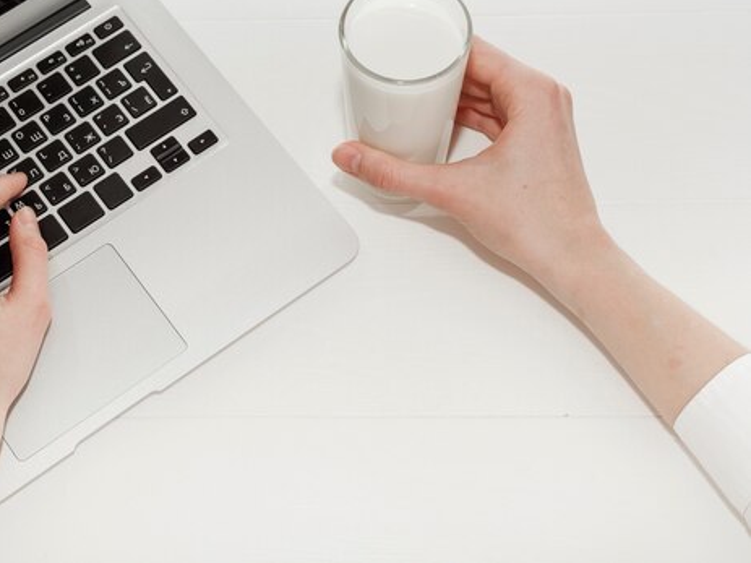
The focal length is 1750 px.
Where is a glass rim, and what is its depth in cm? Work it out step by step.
Location: (390, 78)
Endpoints: (339, 36), (471, 28)
Size in the image = √((471 - 339)² + (36 - 28)²) = 132 px
Actual size ≈ 6.5 cm
Depth = focal length · actual size / size in the image = 1750 · 6.5 / 132 = 86.2 cm
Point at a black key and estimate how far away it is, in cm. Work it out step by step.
Location: (161, 124)
Endpoints: (130, 140), (192, 107)
Size in the image = √((192 - 130)² + (140 - 107)²) = 70 px
Actual size ≈ 3.7 cm
Depth = focal length · actual size / size in the image = 1750 · 3.7 / 70 = 92.5 cm
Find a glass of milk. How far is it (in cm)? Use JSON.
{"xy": [404, 65], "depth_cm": 86.8}
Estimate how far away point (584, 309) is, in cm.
89.1
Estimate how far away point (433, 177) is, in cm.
89.6
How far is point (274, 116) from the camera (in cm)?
97.5
